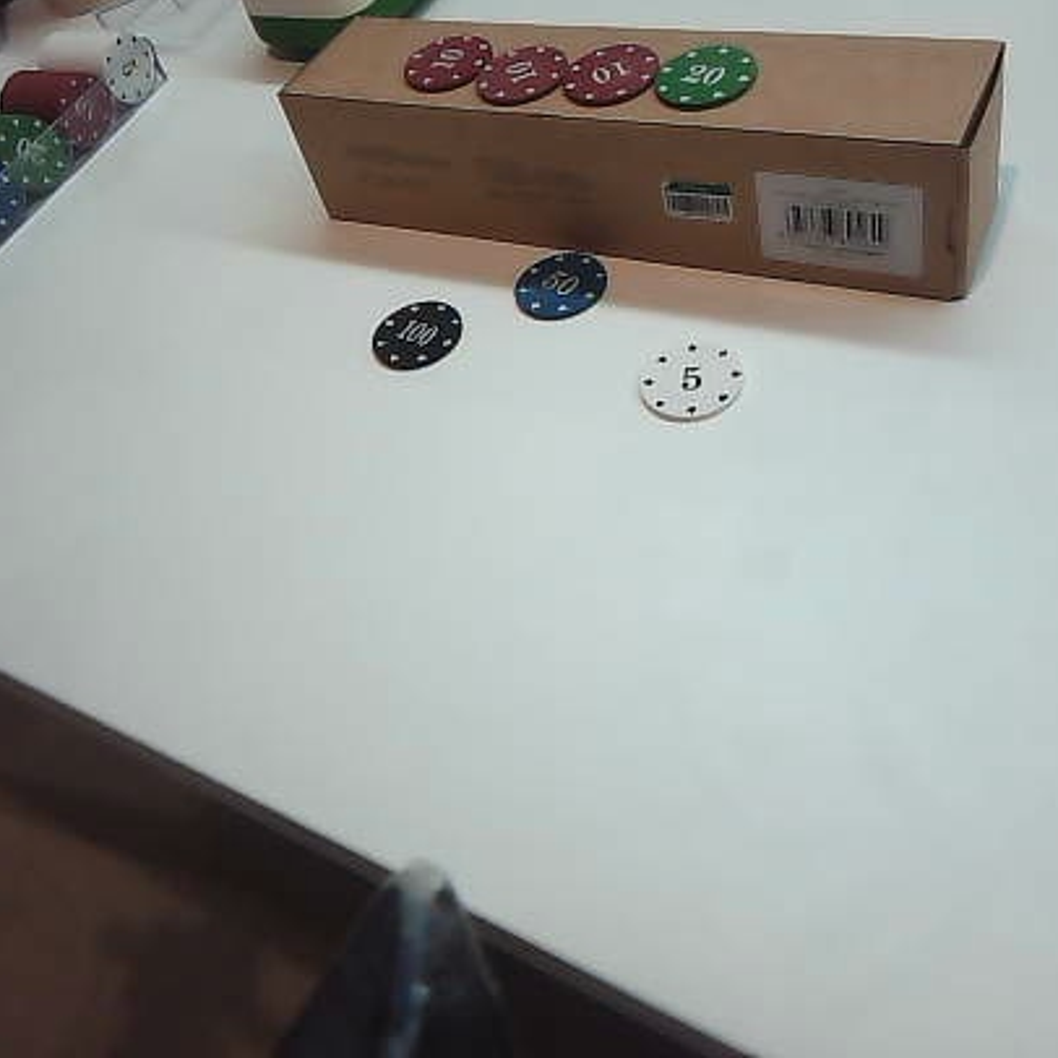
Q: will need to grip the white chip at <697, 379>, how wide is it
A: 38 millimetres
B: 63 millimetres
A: A
